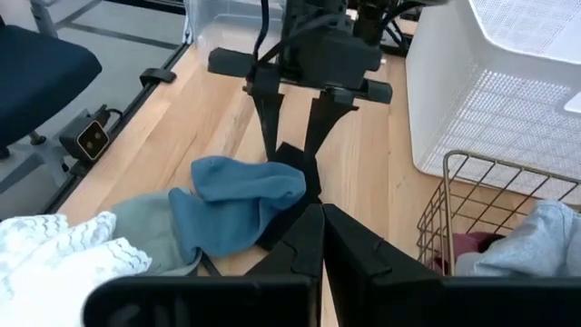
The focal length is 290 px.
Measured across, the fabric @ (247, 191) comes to 158 millimeters.
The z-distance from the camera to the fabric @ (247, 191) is 360 millimeters.
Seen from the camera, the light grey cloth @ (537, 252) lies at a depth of 281 millimeters.
